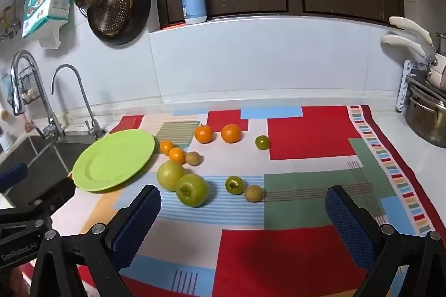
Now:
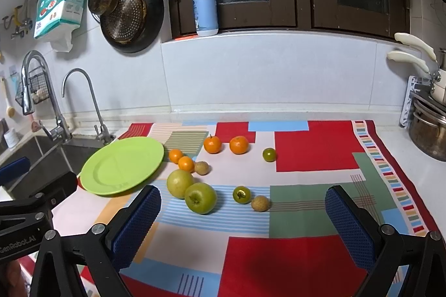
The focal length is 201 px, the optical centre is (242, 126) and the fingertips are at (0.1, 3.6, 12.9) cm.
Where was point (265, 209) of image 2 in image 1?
[259, 199]
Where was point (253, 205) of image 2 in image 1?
[246, 196]
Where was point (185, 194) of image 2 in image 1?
[176, 186]
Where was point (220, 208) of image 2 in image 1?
[213, 199]
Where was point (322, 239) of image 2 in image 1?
[319, 229]
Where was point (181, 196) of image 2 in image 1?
[173, 188]
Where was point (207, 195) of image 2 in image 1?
[198, 187]
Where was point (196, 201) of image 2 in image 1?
[187, 193]
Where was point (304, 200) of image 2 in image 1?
[300, 188]
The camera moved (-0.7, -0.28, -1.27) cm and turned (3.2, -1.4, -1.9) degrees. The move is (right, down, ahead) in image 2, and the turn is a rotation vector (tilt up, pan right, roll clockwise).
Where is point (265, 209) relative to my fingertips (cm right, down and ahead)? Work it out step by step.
Match in image 1: (259, 199)
Lens distortion: small
Without the rotation = (259, 199) rotated by (-3.2, 1.4, 1.9) degrees = (262, 213)
Shift in y = 213 - 209 = 4 px, too small to triangulate
Estimated depth ~ 28.4 cm
Right of the camera ~ 3.4 cm
Down from the camera ~ 12.5 cm
From the fingertips = (right, down, depth) - fingertips = (3.4, 12.5, 28.4) - (0.1, 3.6, 12.9) = (3.3, 8.9, 15.5) cm
Between the fingers? no
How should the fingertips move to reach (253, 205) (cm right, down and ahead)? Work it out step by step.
Match in image 1: (246, 196)
Lens distortion: small
Without the rotation = (246, 196) rotated by (-3.2, 1.4, 1.9) degrees = (248, 209)
Shift in x = 248 - 253 = -5 px, too small to triangulate
Estimated depth ~ 28.6 cm
Right of the camera ~ 1.6 cm
Down from the camera ~ 11.9 cm
From the fingertips = (right, down, depth) - fingertips = (1.6, 11.9, 28.6) - (0.1, 3.6, 12.9) = (1.5, 8.3, 15.7) cm
Between the fingers? no
